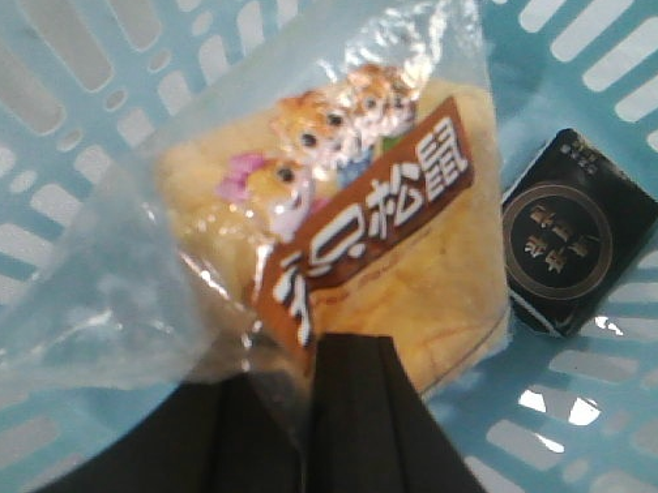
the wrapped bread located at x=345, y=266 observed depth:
0.113 m.
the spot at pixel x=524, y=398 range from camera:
0.258 m.
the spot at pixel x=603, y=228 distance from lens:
0.272 m.
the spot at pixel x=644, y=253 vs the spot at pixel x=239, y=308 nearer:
The spot at pixel x=239, y=308.
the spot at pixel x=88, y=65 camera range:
0.182 m.
